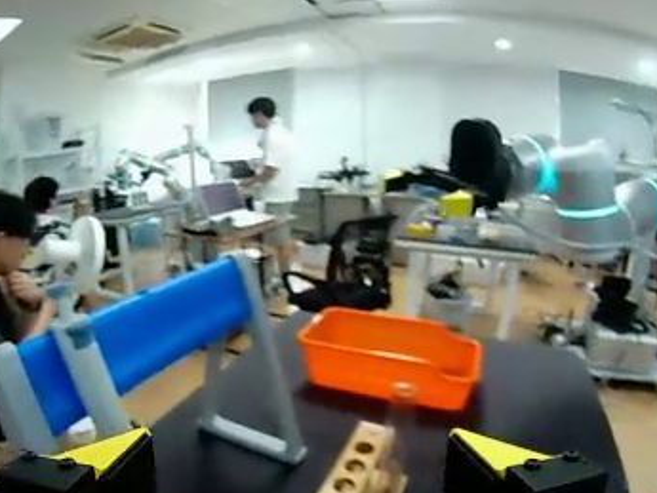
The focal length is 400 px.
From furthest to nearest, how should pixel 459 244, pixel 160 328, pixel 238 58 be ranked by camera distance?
pixel 238 58 > pixel 459 244 > pixel 160 328

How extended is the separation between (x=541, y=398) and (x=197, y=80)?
21.603 ft

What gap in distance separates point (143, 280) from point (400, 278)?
2.524 meters

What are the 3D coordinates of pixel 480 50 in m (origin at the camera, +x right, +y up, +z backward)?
(1.820, 2.350, -4.165)

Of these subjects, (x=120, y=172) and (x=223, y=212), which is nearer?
(x=223, y=212)

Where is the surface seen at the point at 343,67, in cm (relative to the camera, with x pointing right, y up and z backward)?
(24.4, 250.3, -526.3)

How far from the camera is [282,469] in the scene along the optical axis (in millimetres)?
455

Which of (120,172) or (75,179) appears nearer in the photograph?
(120,172)

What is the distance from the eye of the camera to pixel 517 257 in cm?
172.3

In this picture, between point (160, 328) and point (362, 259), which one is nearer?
point (160, 328)

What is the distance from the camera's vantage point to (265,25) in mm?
3836

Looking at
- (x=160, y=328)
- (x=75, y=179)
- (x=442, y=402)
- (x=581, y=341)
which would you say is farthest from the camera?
(x=75, y=179)

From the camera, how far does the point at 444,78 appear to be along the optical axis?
4834 millimetres

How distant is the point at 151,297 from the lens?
322 mm

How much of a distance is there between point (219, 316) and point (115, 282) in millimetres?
3869

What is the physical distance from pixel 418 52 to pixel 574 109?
2152mm

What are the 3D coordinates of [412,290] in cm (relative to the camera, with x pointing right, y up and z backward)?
(42.1, -21.4, -198.9)

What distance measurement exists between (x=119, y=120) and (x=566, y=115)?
590.5cm

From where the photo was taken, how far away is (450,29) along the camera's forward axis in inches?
141.17

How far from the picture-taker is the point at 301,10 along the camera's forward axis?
3445mm

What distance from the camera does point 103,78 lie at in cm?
447.8

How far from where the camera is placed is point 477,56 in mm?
4419

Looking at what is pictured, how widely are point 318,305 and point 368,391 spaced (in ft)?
4.663
